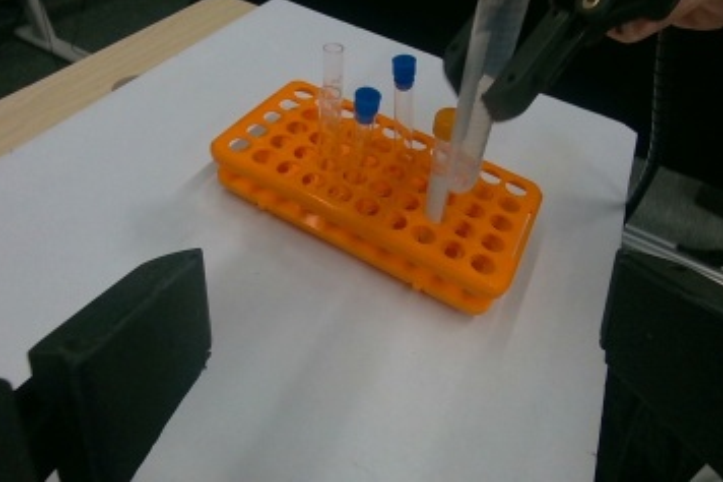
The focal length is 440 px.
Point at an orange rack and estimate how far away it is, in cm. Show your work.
Pixel: (358, 208)
Opposite edges: (237, 122), (520, 257)
Span in the image = √((520 − 237)² + (257 − 122)²) = 314 px
True span ≈ 23.9 cm
Depth = focal length × true span / span in the image = 440 × 23.9 / 314 = 33.5 cm
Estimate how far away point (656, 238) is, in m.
1.340
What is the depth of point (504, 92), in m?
0.156
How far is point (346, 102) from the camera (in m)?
0.390
